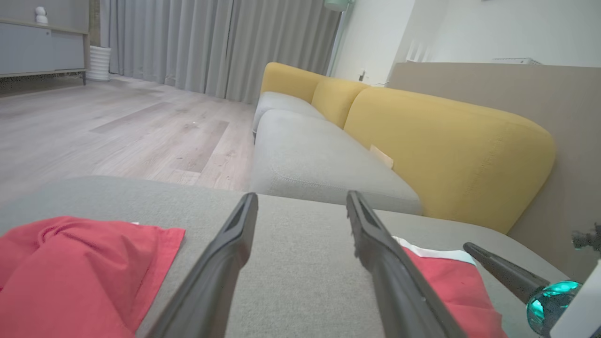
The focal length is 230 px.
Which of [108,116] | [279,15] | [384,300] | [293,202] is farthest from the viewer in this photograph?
[279,15]

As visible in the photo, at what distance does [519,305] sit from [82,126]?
205.8cm

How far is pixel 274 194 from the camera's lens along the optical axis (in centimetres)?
66.3

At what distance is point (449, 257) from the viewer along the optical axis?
12.31 inches

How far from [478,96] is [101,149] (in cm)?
190.9

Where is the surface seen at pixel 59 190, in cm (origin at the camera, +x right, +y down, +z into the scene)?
(-37.3, 1.7, 33.6)

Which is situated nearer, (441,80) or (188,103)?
(441,80)

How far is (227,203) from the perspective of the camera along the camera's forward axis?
0.399m

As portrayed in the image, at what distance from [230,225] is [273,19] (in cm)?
387.1

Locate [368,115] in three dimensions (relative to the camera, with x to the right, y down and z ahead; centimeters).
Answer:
(40.6, -38.5, 137.8)

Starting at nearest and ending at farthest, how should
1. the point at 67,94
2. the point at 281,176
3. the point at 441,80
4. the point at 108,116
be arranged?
the point at 281,176
the point at 441,80
the point at 108,116
the point at 67,94

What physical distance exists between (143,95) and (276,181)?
2.614 meters

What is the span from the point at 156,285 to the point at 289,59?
376.0cm

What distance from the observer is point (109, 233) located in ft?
0.598

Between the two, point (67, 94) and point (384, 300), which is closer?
point (384, 300)

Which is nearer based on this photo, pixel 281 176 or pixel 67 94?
pixel 281 176

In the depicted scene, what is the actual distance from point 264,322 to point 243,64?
376.1 cm

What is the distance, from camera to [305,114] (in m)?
1.713

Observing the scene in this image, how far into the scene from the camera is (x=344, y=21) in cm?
312.9

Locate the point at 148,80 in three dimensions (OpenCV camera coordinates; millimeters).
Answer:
(-2212, -1447, 3253)

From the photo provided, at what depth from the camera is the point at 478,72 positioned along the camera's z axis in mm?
1056

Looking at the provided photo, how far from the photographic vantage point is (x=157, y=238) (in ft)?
0.865

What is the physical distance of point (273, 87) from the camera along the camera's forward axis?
2.800 m
